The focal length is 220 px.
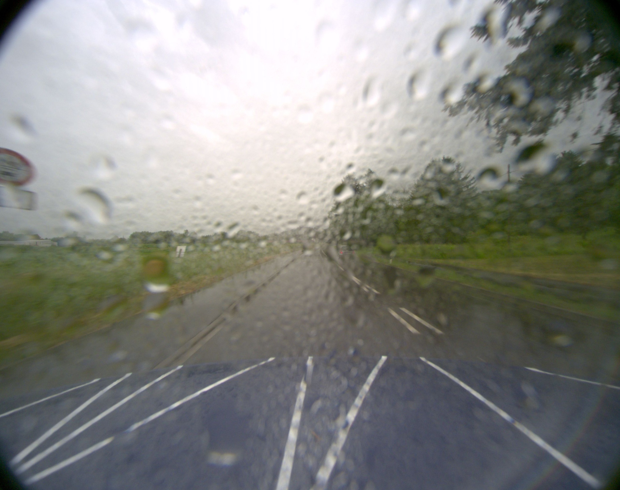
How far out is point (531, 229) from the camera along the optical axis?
178 feet

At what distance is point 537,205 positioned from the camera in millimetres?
52713

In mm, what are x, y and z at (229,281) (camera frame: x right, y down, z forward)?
(-3503, 1475, 9375)

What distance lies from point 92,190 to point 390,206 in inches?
1907

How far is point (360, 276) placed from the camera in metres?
10.6

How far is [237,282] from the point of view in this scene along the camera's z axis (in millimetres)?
9124

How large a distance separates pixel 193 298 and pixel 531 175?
78.6 meters

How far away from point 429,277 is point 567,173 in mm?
70519

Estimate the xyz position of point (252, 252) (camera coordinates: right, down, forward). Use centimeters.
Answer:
(-509, 43, 1877)

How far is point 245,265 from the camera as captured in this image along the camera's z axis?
569 inches

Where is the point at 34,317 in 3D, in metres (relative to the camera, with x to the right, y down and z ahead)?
(-5.08, 1.28, 4.00)

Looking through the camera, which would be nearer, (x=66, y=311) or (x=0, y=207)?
(x=0, y=207)

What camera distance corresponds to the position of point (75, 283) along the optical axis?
206 inches

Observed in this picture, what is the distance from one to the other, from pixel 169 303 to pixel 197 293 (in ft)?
4.33

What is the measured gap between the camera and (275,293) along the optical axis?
25.0 feet

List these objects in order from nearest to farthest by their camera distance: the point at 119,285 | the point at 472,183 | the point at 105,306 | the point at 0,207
the point at 0,207, the point at 105,306, the point at 119,285, the point at 472,183

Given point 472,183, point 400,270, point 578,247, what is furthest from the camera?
point 472,183

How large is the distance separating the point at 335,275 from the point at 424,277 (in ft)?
14.5

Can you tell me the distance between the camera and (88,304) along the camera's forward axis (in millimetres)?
4661

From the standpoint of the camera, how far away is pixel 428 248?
26.6 meters

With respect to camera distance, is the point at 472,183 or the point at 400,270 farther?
the point at 472,183

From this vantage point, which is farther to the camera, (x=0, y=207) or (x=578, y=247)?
(x=578, y=247)

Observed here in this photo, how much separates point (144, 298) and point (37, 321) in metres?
2.05
